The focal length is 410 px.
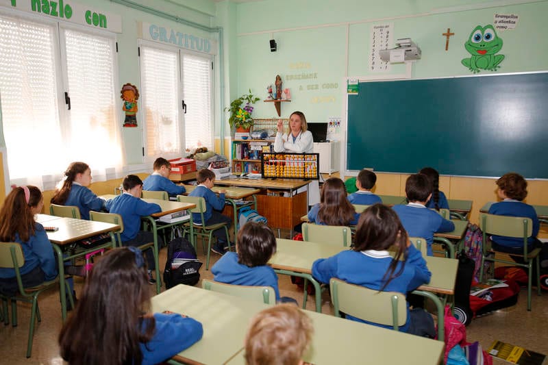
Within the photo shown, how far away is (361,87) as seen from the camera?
6.23 meters

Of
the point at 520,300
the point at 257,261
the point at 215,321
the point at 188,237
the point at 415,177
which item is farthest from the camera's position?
the point at 188,237

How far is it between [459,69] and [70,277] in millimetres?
5385

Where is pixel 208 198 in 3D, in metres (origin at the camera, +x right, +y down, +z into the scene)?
(-0.72, 0.18, 4.45)

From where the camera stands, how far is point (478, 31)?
5.47m

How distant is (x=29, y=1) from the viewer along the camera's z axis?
14.2ft

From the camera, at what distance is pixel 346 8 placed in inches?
248

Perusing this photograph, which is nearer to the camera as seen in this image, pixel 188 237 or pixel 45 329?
pixel 45 329

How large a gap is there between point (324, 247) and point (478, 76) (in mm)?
4150

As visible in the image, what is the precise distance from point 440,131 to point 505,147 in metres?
0.85

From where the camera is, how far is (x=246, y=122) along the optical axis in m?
7.04

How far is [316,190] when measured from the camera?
5.71m

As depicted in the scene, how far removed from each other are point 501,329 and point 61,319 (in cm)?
338

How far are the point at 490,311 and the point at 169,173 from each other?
4.14 metres

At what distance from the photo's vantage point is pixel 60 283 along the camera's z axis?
2859 millimetres

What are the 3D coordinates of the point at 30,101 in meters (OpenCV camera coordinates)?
(-2.68, -0.89, 4.46)

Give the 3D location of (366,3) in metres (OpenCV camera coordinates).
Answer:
(1.40, -2.71, 6.15)

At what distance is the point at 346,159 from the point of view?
6465 mm

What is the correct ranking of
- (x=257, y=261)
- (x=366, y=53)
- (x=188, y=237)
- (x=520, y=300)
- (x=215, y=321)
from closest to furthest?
(x=215, y=321)
(x=257, y=261)
(x=520, y=300)
(x=188, y=237)
(x=366, y=53)

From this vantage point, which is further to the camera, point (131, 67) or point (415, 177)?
point (131, 67)

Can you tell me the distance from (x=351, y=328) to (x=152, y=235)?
9.33 ft

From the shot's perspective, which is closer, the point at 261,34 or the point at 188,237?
the point at 188,237

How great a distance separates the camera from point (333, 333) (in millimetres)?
1524
